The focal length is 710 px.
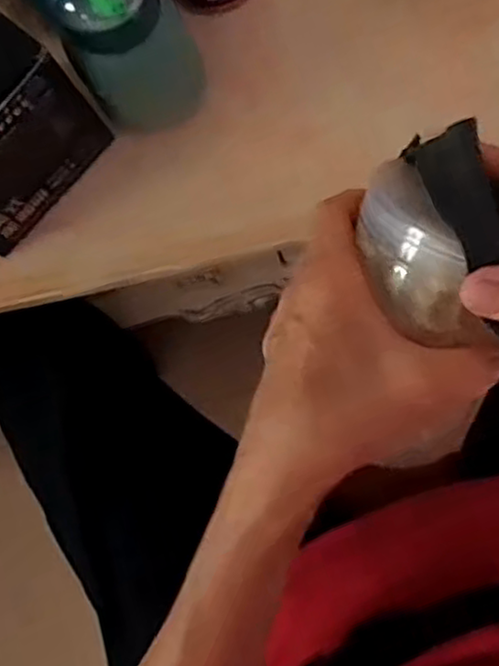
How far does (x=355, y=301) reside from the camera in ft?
0.924

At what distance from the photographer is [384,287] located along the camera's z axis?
0.288 m

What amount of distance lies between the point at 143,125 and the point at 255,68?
10.0 cm

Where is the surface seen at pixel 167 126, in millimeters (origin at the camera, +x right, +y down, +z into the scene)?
(-60, -154, 520)

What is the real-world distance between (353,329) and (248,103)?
30.6 cm

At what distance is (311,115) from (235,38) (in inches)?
3.67

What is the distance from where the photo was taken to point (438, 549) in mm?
391

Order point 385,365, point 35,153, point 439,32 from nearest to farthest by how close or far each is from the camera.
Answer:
point 385,365, point 35,153, point 439,32

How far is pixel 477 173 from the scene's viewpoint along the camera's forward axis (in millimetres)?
261

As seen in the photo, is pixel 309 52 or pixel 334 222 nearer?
pixel 334 222

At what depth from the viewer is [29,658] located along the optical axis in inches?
55.64

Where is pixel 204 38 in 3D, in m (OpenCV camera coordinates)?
(-0.035, -0.232, 0.538)

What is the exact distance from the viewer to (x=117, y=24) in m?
0.396

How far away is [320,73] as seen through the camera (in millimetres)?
531

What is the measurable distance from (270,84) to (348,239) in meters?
0.285

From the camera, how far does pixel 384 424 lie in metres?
0.266

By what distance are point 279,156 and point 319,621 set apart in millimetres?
309

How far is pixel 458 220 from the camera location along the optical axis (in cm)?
26.6

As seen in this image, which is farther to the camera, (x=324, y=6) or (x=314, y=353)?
(x=324, y=6)

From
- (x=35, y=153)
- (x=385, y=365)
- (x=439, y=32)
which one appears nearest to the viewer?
(x=385, y=365)

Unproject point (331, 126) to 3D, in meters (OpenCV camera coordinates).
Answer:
(0.062, -0.154, 0.510)

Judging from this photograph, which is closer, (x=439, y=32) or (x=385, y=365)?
(x=385, y=365)
